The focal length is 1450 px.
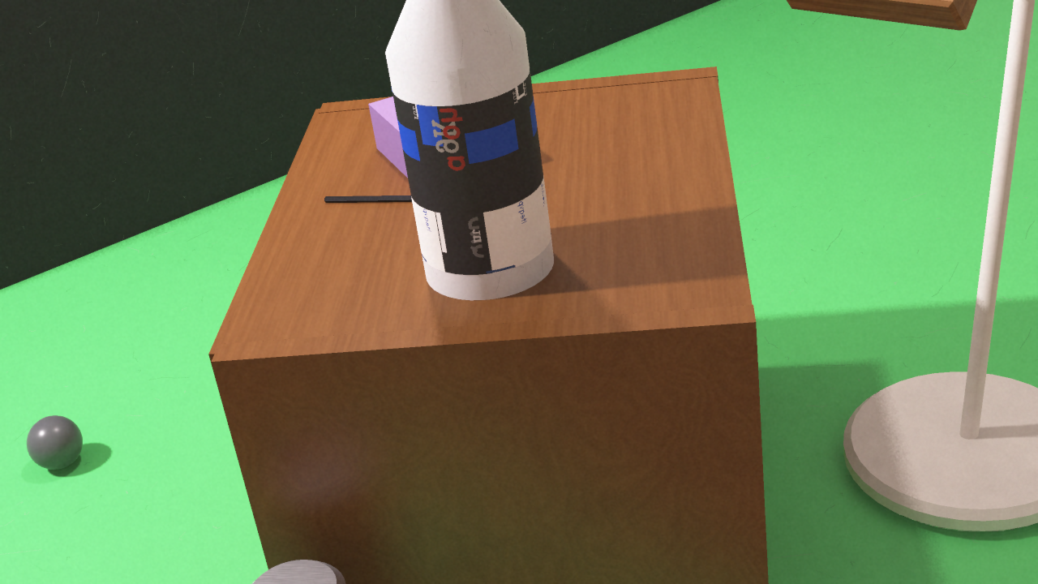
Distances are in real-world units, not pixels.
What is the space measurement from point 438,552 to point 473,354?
0.129 meters

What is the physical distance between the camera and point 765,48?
1.602 metres

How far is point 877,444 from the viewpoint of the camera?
950 mm

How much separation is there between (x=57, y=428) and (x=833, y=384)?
1.848ft

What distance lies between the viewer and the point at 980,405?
0.934m

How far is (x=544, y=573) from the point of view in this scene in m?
0.772

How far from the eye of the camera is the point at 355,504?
0.755m

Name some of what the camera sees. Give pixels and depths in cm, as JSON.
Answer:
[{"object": "ball", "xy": [54, 442], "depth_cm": 104.9}]

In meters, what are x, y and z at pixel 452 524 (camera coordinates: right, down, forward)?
(-0.035, 0.122, 0.758)

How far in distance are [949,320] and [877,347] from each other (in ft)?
0.212

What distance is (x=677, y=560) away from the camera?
76.2 centimetres

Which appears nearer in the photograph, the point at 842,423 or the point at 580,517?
the point at 580,517

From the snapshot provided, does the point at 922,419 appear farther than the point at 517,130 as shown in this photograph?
Yes

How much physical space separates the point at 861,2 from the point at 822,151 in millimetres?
703

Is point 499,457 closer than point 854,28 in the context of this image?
Yes

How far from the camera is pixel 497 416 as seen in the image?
0.721 meters

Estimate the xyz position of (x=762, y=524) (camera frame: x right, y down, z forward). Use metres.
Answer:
(0.126, 0.120, 0.746)

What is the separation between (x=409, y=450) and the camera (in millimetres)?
735
